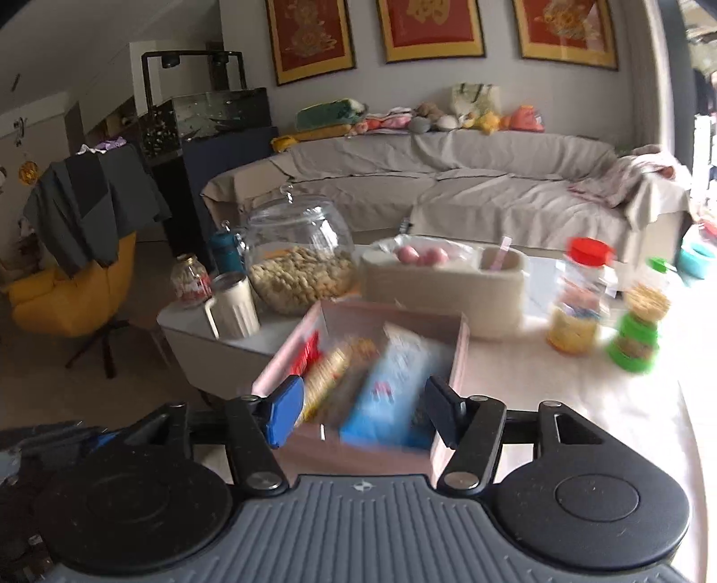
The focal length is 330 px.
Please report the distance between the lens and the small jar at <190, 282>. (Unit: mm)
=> 891
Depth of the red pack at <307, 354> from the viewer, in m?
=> 0.395
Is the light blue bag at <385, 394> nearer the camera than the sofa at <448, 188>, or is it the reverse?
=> light blue bag
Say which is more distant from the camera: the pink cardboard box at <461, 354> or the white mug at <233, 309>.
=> white mug
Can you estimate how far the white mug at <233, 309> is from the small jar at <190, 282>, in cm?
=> 29.4
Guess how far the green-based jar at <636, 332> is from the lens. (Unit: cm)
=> 33.0
